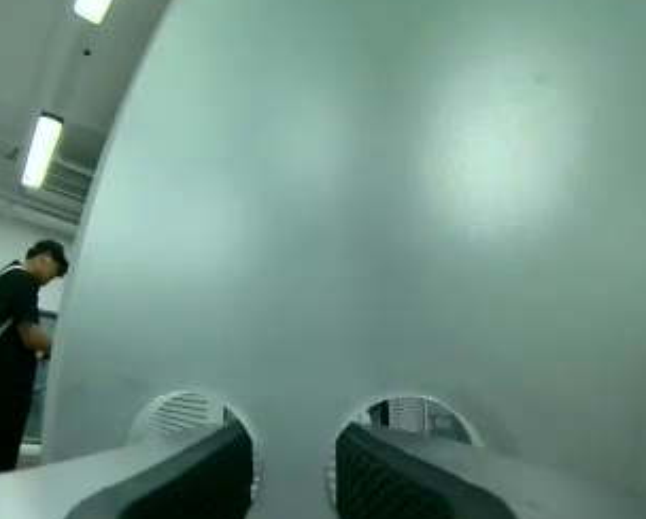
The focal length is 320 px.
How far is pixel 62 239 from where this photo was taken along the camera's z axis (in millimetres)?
3073

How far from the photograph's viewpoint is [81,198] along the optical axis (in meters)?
2.971

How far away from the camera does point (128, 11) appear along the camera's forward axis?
179.7 cm

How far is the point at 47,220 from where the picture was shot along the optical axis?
2.830 metres

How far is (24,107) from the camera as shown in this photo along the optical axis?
2.105m

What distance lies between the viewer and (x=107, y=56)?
6.761ft
